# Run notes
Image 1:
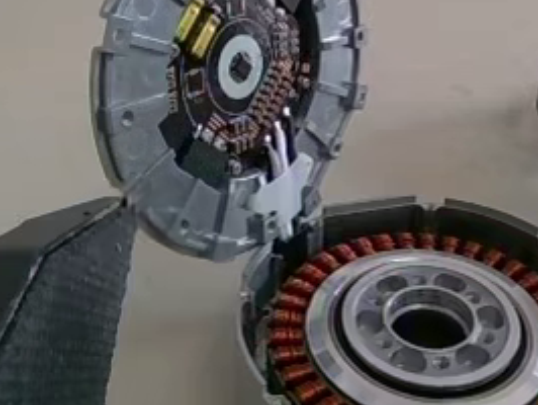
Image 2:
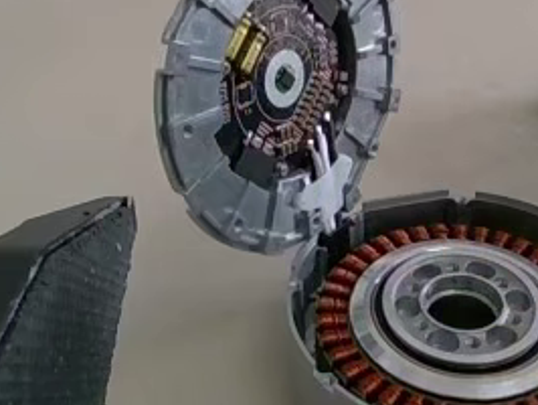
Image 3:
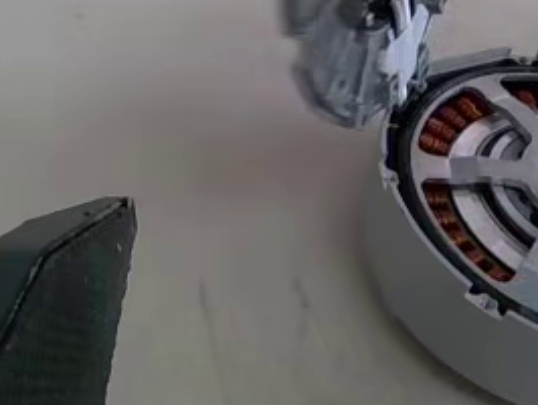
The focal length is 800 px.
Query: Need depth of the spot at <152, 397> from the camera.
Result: In camera coordinates, the spot at <152, 397> has a depth of 15.5 cm.
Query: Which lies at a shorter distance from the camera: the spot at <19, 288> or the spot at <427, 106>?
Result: For the spot at <19, 288> versus the spot at <427, 106>, closer to the camera is the spot at <19, 288>.
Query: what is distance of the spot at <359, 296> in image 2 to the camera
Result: The range from the camera to the spot at <359, 296> in image 2 is 21.2 cm.
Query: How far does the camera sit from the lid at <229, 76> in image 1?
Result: The estimated depth of the lid at <229, 76> in image 1 from the camera is 18.6 cm.
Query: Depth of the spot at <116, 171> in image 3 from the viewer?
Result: The camera is separated from the spot at <116, 171> in image 3 by 19.0 cm.
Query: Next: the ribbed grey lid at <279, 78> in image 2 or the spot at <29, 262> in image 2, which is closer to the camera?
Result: Of the ribbed grey lid at <279, 78> in image 2 and the spot at <29, 262> in image 2, the camera is closer to the spot at <29, 262> in image 2.
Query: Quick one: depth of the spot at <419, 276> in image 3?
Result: The distance between the lens and the spot at <419, 276> in image 3 is 16.2 cm.
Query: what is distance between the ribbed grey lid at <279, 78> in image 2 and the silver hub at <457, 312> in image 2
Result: The silver hub at <457, 312> in image 2 lies at a distance from the ribbed grey lid at <279, 78> in image 2 of about 7.8 cm.
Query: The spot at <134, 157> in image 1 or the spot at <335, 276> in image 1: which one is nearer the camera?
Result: Out of the spot at <134, 157> in image 1 and the spot at <335, 276> in image 1, closest to the camera is the spot at <134, 157> in image 1.
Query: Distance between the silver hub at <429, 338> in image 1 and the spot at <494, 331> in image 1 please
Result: The segment joining the silver hub at <429, 338> in image 1 and the spot at <494, 331> in image 1 has a length of 1.6 cm.
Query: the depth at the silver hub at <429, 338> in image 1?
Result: The distance from the camera to the silver hub at <429, 338> in image 1 is 19.5 cm.
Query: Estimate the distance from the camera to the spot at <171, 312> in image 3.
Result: Measured from the camera, the spot at <171, 312> in image 3 is 16.8 cm away.
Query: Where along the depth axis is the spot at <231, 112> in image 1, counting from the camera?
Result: Along the camera's viewing axis, the spot at <231, 112> in image 1 is 19.0 cm out.
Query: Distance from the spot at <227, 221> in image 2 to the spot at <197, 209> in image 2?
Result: From the spot at <197, 209> in image 2 to the spot at <227, 221> in image 2 it is 1.2 cm.
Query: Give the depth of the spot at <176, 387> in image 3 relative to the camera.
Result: The camera sees the spot at <176, 387> in image 3 at a depth of 15.7 cm.
